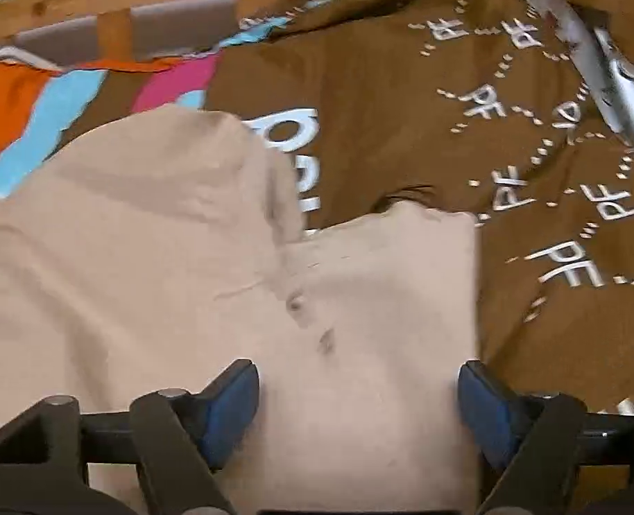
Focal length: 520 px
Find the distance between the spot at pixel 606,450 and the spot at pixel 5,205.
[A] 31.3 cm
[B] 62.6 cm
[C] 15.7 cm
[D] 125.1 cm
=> A
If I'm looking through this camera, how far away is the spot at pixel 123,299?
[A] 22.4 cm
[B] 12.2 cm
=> A
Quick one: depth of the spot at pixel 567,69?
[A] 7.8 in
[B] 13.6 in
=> B
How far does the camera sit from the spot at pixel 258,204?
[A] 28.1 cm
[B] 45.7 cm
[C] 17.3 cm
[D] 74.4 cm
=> A
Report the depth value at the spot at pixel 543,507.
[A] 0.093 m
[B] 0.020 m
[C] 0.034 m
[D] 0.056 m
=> D
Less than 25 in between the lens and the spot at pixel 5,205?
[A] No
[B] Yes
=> B
